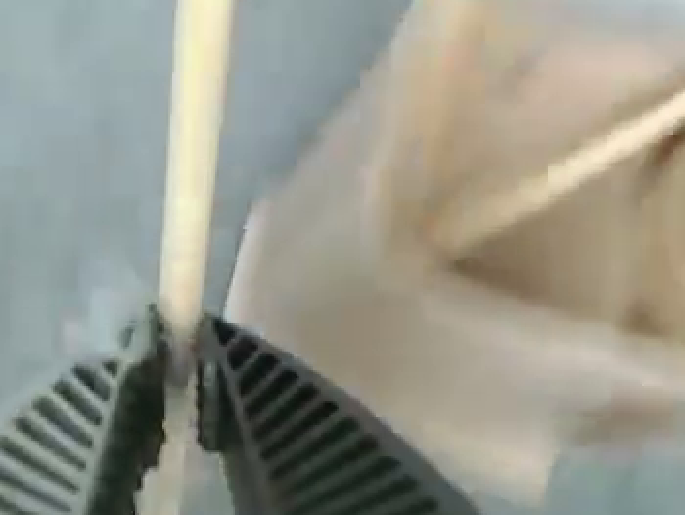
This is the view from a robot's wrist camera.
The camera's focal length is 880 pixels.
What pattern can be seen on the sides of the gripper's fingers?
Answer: Rows of parallel slanted ribs
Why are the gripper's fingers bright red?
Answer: The gripper's fingers aren't bright red; they are dark grey or black.
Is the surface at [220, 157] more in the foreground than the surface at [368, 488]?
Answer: no
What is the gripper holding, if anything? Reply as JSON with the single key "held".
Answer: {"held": "thin pale wooden stick"}
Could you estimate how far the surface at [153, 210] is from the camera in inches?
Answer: 13.0in
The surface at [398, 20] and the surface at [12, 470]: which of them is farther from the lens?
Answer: the surface at [398, 20]
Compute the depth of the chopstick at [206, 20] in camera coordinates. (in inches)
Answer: 4.0in
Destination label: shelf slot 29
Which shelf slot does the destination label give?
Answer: Slot 29
